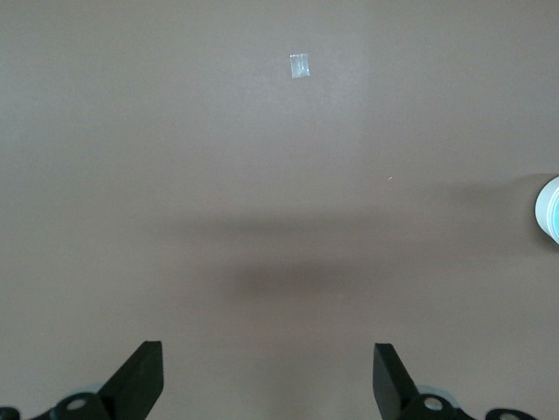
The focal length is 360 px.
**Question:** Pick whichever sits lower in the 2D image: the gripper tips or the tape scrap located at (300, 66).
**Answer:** The gripper tips are lower in the 2D image.

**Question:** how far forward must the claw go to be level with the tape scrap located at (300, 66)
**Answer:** The tape scrap located at (300, 66): 34.6 cm.

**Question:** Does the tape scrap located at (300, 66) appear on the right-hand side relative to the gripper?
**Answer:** yes

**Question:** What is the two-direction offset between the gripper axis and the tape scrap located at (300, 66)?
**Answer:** Go 2.2 cm to the right and 23.6 cm up.

